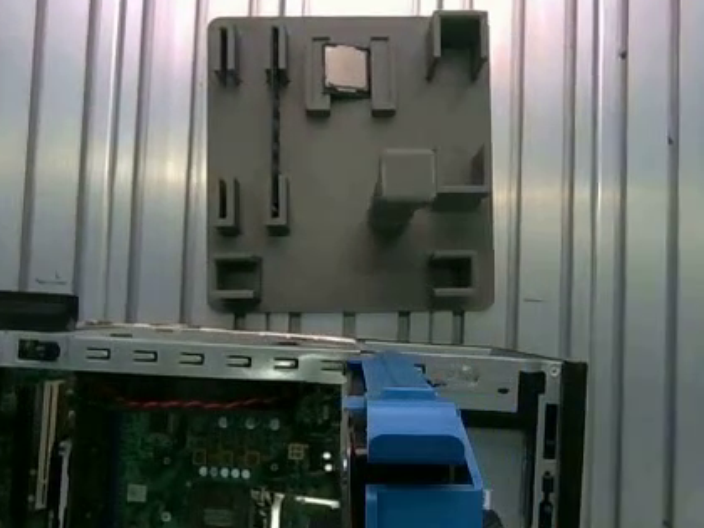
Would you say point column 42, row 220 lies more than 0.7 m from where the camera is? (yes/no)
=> no
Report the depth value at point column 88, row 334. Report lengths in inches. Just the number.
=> 12.8
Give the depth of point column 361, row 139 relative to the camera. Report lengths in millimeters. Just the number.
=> 490
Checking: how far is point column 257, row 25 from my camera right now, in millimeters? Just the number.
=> 495
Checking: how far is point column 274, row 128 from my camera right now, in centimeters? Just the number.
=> 48.7
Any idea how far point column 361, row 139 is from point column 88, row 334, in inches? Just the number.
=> 9.7
